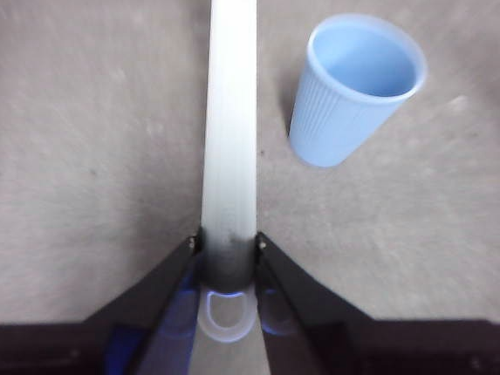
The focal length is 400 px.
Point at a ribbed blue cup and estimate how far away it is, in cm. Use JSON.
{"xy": [365, 67], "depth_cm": 32.1}
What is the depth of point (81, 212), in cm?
30.5
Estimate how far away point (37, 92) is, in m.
0.36
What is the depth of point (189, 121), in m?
0.37
